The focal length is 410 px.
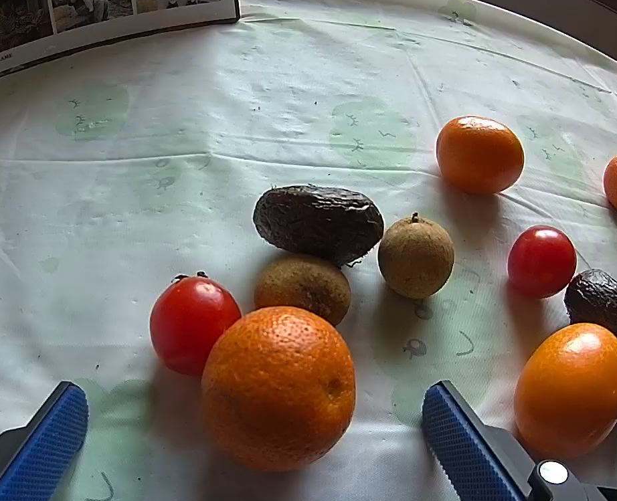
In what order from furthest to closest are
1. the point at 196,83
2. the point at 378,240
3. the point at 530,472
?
the point at 196,83, the point at 378,240, the point at 530,472

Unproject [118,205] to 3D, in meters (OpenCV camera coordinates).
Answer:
(-0.076, -0.019, 0.154)

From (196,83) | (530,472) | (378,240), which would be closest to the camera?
(530,472)

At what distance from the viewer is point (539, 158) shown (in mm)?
212

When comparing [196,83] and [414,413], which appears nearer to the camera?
[414,413]

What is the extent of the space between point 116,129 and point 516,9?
735mm

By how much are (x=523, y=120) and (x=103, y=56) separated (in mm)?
293

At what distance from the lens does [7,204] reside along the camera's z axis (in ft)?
0.493

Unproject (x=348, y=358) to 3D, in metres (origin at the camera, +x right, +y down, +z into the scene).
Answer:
(0.010, 0.026, 0.097)

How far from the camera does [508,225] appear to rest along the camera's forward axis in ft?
0.560

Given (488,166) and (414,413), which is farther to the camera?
(488,166)

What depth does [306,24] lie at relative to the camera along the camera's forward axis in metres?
0.293

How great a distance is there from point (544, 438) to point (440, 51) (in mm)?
289

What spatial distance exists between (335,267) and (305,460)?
0.059m

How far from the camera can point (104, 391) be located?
4.18 inches

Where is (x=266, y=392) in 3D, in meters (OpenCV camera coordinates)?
(-0.008, 0.029, 0.080)

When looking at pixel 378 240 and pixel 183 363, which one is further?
pixel 378 240

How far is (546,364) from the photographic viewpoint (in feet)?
0.331

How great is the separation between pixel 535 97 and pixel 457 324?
0.751ft

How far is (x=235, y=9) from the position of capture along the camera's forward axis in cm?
29.2

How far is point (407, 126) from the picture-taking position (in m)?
0.209

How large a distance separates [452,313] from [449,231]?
1.54 inches

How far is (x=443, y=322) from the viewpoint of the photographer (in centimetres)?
13.6
